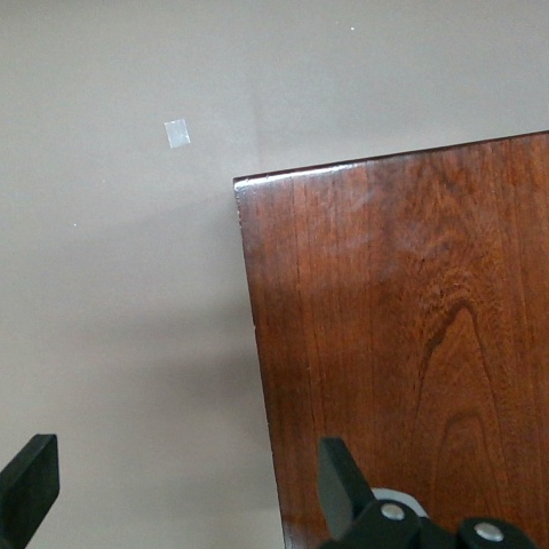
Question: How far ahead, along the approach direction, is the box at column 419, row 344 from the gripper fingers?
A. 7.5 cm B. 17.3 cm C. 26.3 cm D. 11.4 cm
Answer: B

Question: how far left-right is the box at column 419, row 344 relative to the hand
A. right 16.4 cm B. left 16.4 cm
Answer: A

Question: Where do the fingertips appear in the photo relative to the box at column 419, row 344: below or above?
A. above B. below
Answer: B

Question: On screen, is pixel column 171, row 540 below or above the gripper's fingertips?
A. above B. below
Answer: B

